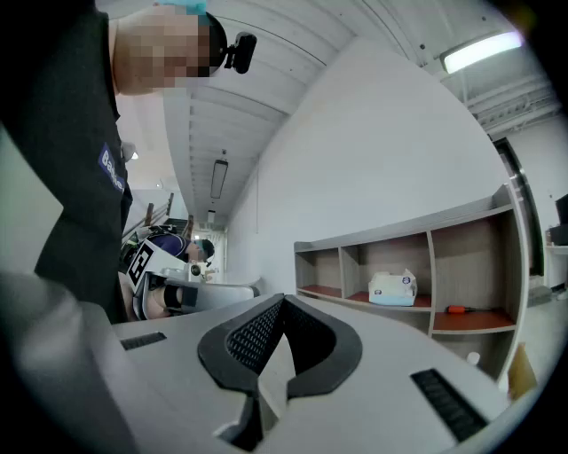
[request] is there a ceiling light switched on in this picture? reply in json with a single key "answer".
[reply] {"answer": "yes"}
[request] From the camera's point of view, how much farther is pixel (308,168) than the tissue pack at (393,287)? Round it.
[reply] 0.6 m
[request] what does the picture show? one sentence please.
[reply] a fisheye view from a gripper with dark jaws in a white-walled room, with a shelf unit on the right and a person in dark clothes on the left.
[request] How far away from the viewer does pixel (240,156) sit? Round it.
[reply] 1.9 m
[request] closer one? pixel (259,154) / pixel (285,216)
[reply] pixel (285,216)
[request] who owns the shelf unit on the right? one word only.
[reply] unknown
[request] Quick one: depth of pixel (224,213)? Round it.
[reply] 3.7 m
